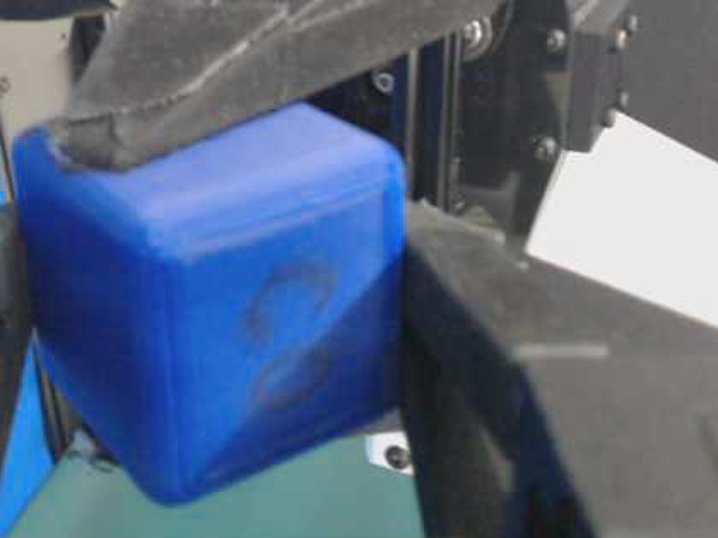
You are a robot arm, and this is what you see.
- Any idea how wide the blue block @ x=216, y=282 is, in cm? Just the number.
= 4.7
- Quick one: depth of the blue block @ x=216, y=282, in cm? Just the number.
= 12.3
